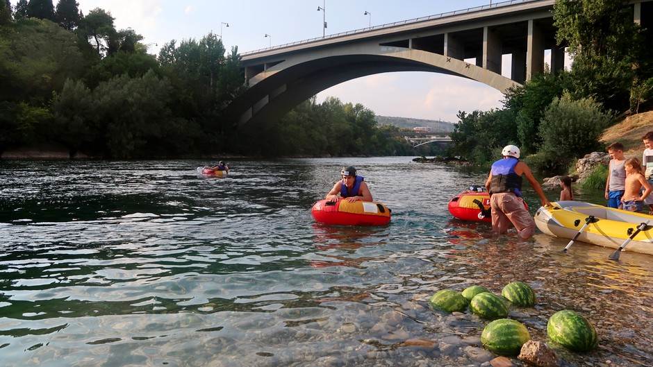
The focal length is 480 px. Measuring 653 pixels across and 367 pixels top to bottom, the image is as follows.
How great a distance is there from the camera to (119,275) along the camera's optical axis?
545 cm

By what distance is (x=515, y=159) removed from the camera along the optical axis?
8.25 meters

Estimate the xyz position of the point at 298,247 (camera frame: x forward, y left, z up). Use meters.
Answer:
(7.21, 0.42, -0.96)

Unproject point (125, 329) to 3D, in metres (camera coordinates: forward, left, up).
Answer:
(3.85, 1.61, -1.17)

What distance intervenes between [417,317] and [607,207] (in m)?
5.96

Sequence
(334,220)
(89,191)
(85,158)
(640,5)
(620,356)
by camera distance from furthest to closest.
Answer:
(85,158) > (640,5) > (89,191) > (334,220) > (620,356)

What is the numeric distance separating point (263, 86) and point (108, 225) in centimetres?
4741

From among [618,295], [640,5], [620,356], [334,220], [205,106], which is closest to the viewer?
[620,356]

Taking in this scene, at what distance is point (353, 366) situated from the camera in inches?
130

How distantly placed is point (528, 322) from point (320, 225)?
553 cm

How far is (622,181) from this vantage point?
896 centimetres

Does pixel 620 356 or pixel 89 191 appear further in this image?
pixel 89 191

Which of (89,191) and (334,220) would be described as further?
(89,191)

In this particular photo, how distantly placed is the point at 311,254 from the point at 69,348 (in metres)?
3.62

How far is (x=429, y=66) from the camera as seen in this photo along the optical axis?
41812 millimetres

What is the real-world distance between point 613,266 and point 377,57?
38601 millimetres

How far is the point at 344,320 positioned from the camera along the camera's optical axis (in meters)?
4.12

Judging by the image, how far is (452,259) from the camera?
21.3 feet

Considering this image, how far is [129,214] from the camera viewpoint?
34.6 ft

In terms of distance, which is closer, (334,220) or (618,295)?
(618,295)

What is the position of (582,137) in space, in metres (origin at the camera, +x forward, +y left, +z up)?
(22.61, -12.03, 2.15)

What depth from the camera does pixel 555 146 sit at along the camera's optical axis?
918 inches

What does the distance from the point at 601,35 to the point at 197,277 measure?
29.9m
